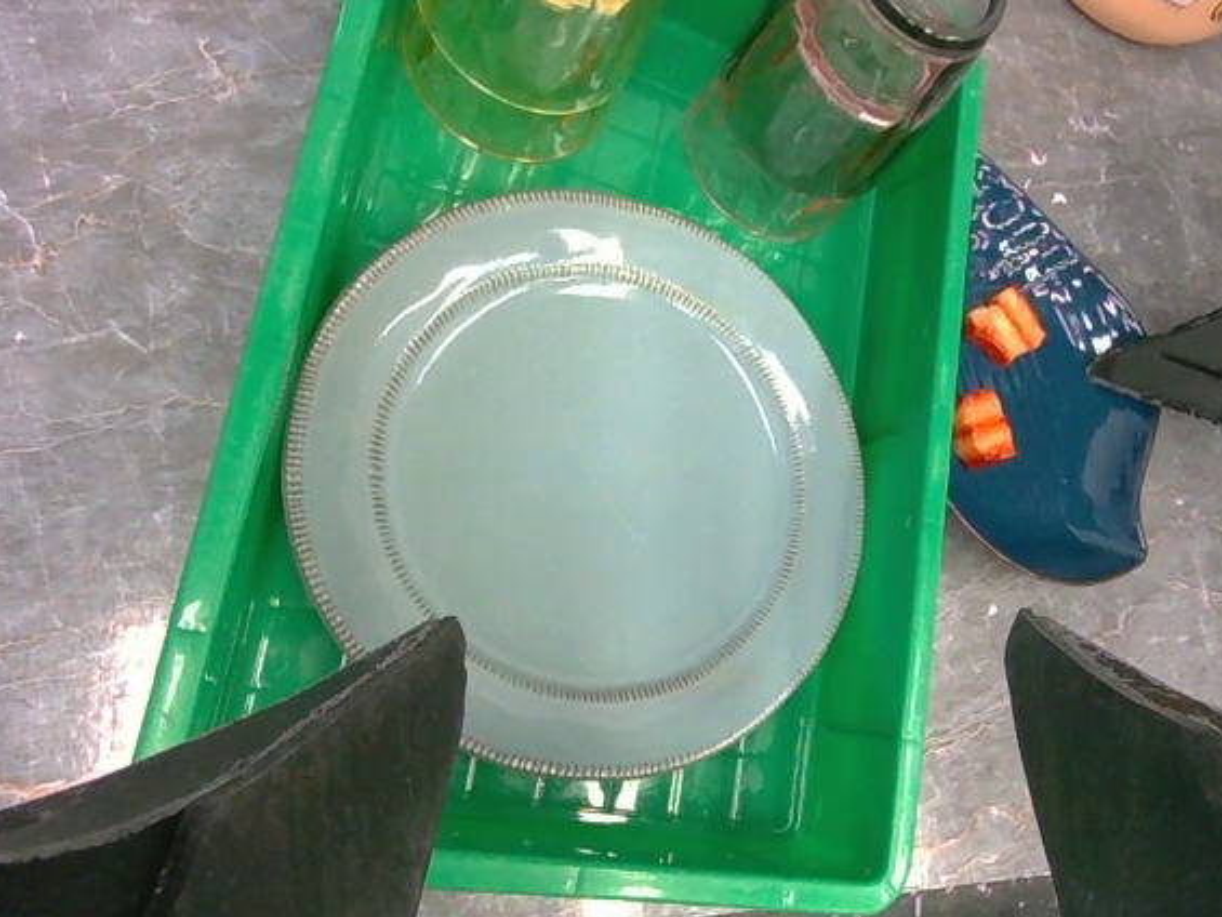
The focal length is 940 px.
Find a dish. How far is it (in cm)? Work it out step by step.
Pixel: (572, 463)
Endpoints: (346, 289), (808, 671)
Size in the image = √((808 − 346)² + (671 − 289)²) = 599 px
Physical size ≈ 21.8 cm
Depth = focal length × physical size ÷ size in the image = 940 × 21.8 ÷ 599 = 34.2 cm
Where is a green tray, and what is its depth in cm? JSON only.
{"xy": [771, 827], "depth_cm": 37.5}
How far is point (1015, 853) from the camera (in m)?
0.431
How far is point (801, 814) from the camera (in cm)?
37.8
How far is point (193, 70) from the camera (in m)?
0.326
